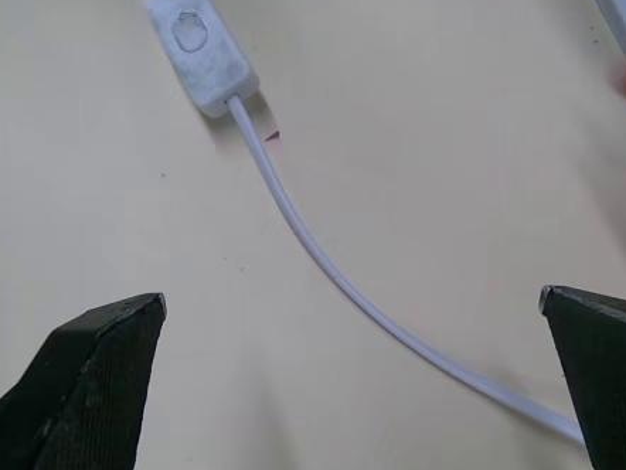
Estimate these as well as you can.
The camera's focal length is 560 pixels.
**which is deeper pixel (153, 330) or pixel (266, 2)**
pixel (266, 2)

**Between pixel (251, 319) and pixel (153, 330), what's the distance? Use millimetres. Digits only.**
99

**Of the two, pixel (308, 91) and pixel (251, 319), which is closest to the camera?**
pixel (251, 319)

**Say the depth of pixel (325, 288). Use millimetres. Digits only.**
201

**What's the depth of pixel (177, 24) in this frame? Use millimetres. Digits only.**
226

